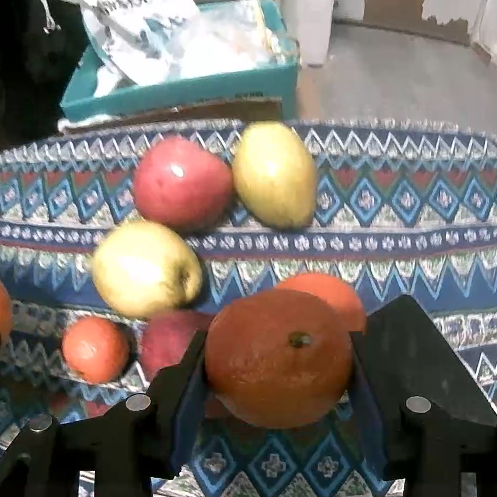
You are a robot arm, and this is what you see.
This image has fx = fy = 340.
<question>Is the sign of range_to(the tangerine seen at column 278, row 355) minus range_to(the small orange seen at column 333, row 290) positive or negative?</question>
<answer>Negative</answer>
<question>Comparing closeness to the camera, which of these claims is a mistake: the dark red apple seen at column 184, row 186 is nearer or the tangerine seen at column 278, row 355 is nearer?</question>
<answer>The dark red apple is nearer</answer>
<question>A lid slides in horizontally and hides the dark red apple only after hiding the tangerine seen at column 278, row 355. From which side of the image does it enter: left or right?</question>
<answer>Right</answer>
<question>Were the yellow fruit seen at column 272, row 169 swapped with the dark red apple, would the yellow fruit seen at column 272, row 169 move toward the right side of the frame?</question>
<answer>No</answer>
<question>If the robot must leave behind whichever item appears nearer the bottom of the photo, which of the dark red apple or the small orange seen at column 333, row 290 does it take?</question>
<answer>The dark red apple</answer>
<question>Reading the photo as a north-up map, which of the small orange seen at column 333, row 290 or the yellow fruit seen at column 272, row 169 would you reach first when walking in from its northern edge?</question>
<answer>The yellow fruit</answer>
